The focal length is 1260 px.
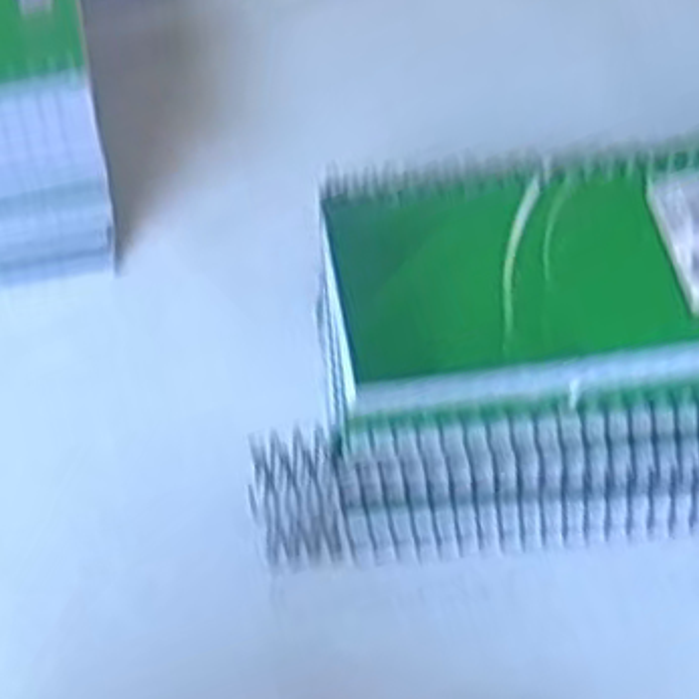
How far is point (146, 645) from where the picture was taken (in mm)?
371

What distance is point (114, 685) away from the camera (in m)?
0.363

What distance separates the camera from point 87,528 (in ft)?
1.293

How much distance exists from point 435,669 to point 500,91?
0.820 feet

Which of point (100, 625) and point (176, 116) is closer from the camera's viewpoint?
point (100, 625)

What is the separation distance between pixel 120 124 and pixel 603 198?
18.9 centimetres

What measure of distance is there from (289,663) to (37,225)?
0.587ft

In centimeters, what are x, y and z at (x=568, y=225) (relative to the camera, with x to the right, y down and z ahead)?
(6.5, -3.6, 38.8)

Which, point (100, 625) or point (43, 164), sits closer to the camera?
point (100, 625)

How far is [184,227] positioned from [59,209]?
0.049m

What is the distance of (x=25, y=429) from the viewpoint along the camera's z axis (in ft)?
1.357

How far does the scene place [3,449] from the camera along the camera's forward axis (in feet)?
1.342

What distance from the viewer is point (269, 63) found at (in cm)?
52.0

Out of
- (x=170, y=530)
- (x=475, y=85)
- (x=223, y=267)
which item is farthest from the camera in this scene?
(x=475, y=85)

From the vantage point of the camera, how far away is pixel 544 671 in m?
0.363

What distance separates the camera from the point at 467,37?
537mm

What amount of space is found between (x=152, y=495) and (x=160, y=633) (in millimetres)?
48

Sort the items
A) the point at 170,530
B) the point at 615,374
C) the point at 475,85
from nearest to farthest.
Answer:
the point at 615,374 → the point at 170,530 → the point at 475,85

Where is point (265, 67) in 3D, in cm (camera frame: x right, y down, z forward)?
(-3.4, -11.2, 51.8)

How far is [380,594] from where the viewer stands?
0.378 meters

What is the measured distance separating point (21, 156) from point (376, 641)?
0.197 metres

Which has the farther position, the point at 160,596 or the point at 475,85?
the point at 475,85

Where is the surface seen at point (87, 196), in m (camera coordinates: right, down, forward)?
(-0.090, -0.052, 0.436)
